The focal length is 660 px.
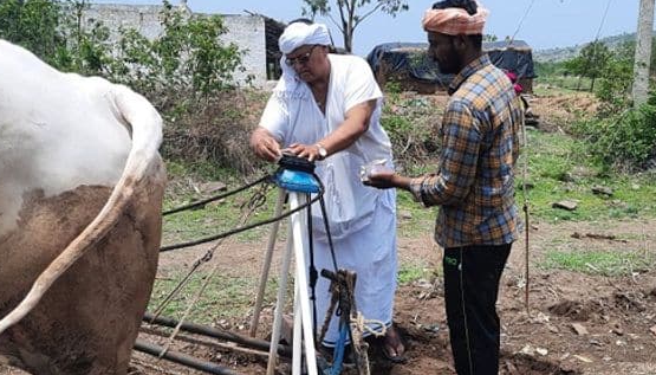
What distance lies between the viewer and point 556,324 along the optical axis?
4.36 meters

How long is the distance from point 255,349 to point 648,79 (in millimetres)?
9529

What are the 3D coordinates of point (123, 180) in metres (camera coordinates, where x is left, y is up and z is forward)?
(0.54, 0.02, 1.75)

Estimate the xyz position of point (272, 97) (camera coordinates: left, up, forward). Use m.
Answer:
(0.29, 0.47, 3.48)

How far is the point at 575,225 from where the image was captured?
7080 mm

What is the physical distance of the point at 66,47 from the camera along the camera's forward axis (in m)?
9.33

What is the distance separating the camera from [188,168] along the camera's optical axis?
29.1 feet

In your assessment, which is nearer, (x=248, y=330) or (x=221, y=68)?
(x=248, y=330)

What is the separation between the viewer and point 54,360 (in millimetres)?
1870

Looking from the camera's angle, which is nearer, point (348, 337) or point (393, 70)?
point (348, 337)

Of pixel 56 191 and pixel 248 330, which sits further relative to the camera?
pixel 248 330

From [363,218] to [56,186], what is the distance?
2.01 meters

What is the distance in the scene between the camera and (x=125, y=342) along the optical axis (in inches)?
79.0

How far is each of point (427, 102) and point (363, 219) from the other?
10.0 metres

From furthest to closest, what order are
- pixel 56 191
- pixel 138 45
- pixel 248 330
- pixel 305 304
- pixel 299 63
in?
pixel 138 45 > pixel 248 330 > pixel 299 63 > pixel 305 304 > pixel 56 191

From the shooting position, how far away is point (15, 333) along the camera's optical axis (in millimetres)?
1769

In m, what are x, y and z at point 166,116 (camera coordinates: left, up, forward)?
(2.24, 0.98, 9.18)

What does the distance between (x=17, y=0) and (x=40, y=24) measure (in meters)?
0.41

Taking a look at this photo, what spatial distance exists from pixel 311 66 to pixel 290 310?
79.8 inches

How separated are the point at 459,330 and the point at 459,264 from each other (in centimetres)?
34

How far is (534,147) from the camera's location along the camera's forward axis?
1176cm

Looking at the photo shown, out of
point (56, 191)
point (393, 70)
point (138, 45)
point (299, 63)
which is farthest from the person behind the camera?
point (393, 70)

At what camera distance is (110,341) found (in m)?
1.94
